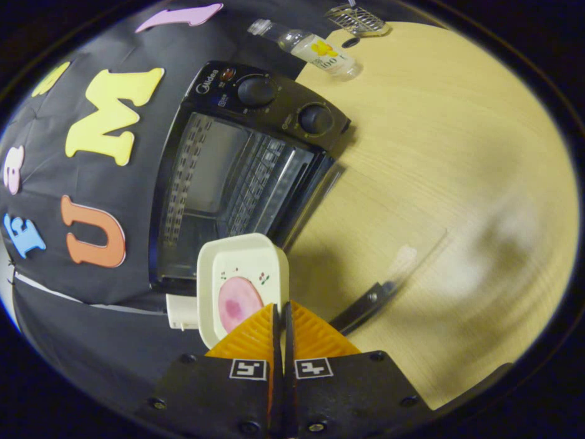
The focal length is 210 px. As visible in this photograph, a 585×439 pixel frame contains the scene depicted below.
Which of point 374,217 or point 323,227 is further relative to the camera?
point 323,227

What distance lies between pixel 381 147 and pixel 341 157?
0.063 m

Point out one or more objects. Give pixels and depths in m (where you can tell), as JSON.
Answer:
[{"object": "white food dish", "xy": [243, 281], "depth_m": 0.180}, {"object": "open electric oven", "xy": [228, 177]}]

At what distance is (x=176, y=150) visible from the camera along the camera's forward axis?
0.514 ft

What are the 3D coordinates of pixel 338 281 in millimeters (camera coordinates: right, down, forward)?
(55, 82, 221)

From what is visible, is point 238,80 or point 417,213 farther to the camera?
point 417,213

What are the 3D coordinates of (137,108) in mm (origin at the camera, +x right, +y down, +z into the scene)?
(-429, -372, 347)

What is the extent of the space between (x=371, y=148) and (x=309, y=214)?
0.450 feet

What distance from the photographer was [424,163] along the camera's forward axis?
6.16 inches

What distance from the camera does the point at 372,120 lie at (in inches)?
8.32

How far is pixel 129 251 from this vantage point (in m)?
0.514

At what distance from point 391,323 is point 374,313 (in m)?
0.024

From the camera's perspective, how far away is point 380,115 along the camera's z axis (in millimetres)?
201

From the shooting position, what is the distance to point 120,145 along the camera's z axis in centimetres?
38.6

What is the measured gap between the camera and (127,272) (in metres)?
0.529

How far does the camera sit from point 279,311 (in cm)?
12.6

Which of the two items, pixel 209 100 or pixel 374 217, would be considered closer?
pixel 209 100

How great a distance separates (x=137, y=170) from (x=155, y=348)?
73.4 cm
